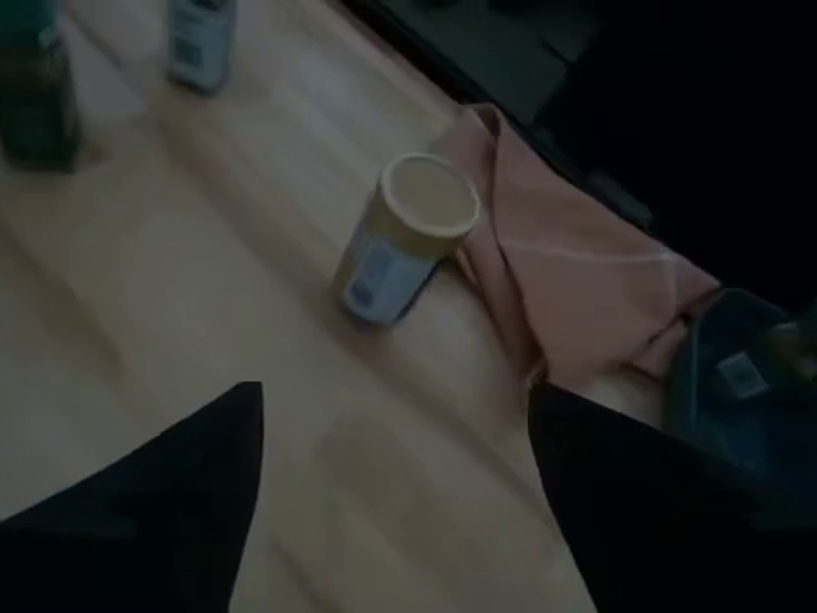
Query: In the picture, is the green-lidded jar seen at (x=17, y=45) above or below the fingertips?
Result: above
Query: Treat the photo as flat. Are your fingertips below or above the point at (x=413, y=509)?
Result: above
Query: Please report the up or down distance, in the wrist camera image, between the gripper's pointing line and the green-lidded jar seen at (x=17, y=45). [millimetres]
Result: up 85 mm
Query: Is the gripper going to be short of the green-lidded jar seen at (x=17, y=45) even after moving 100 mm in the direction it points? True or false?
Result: true
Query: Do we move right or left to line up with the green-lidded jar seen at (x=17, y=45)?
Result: left
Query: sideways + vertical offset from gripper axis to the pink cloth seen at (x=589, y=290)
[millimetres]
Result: right 172 mm, down 81 mm
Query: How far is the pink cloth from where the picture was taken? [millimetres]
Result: 429 mm
